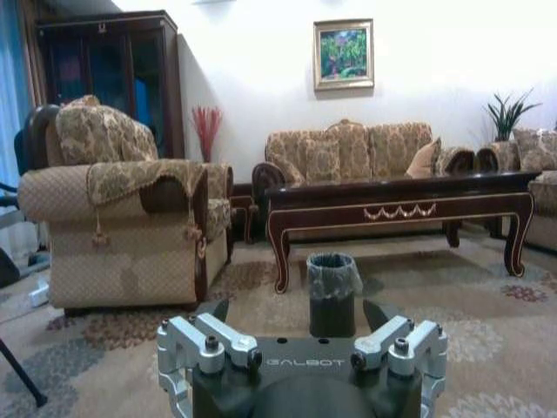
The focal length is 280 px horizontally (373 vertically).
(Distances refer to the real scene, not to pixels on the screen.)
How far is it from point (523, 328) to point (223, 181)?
79.31 inches

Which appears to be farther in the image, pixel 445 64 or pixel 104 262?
pixel 445 64

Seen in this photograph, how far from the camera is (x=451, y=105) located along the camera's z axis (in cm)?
366.1

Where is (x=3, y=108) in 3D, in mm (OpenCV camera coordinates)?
(-2984, -816, 3020)

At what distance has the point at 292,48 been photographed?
3.67 meters

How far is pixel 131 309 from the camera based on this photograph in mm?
1710

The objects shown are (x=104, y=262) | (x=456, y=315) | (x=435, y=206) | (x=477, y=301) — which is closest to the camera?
(x=456, y=315)

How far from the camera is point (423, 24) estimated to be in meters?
3.59

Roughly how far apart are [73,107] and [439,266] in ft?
8.16

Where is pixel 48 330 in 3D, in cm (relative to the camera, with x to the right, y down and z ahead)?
(-128.2, 49.5, 153.7)

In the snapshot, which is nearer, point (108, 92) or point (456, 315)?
point (456, 315)

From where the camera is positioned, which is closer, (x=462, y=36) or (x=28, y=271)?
(x=28, y=271)

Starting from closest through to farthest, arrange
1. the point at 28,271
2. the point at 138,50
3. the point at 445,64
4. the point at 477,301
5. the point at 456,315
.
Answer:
the point at 456,315
the point at 477,301
the point at 28,271
the point at 138,50
the point at 445,64

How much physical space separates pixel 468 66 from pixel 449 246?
2.20 m

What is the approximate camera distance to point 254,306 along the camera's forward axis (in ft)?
5.49

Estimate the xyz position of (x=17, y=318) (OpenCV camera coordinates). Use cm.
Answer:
(-159.6, 49.0, 169.8)

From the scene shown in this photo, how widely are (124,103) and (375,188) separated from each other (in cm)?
311.6

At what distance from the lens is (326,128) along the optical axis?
374.2 centimetres

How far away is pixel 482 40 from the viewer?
357.0 cm

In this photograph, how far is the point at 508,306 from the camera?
1.44 metres

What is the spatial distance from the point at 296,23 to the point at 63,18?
279.3 cm

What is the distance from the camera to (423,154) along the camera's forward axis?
3.12m

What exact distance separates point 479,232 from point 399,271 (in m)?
1.44
